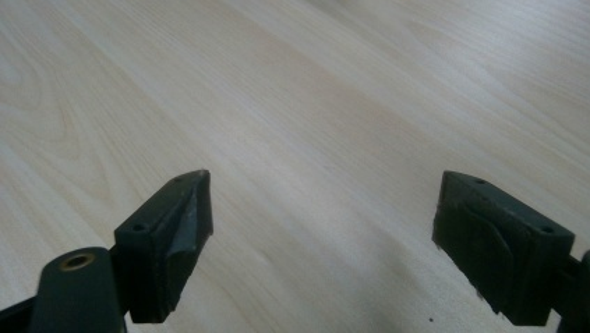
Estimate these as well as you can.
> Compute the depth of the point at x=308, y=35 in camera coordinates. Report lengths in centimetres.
Approx. 18.5 centimetres
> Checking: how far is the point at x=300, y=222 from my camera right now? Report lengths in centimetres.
Approx. 13.5 centimetres
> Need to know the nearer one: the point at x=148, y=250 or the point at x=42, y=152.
The point at x=148, y=250
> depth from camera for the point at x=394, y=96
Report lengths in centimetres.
Approx. 16.4 centimetres
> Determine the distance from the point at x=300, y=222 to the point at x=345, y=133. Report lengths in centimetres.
Approx. 5.2 centimetres
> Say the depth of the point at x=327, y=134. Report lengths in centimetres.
Approx. 15.5 centimetres
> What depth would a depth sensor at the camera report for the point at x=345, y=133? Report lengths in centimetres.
Approx. 15.5 centimetres
